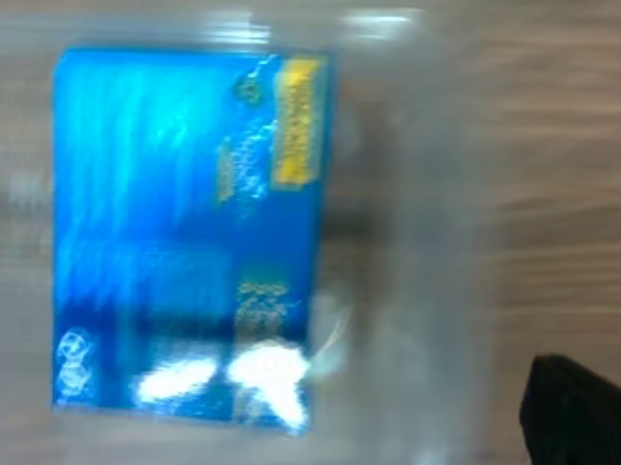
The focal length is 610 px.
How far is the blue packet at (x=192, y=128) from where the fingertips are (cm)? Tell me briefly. Around 8.6 centimeters, I'd say.
